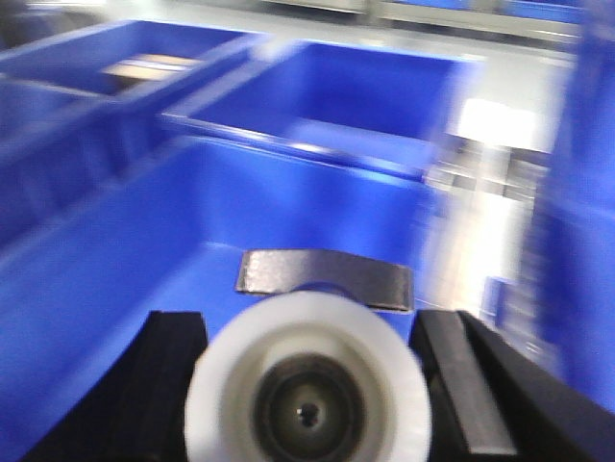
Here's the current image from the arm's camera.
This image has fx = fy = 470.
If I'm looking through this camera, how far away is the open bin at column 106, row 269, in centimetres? 47.8 cm
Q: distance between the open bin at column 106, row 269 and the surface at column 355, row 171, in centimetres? 27.8 cm
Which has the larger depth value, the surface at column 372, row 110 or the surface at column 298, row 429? the surface at column 372, row 110
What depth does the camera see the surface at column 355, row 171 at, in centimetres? 52.9 cm
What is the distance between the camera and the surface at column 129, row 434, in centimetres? 7.5 cm
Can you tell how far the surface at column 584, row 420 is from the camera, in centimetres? 7.2 cm
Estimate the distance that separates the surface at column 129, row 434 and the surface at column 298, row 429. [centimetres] 3.3 cm
